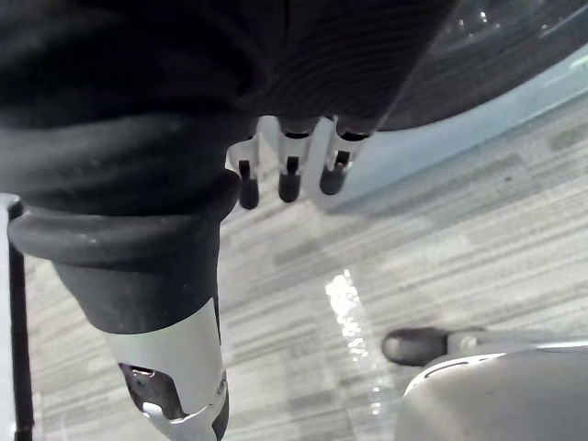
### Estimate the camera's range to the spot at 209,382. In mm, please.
89mm

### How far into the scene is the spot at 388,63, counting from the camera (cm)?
7.2cm

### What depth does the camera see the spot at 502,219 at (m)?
0.527m

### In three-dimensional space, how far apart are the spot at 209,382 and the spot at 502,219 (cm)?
61.9cm

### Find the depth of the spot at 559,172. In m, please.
0.510m

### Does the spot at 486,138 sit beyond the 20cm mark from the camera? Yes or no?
yes

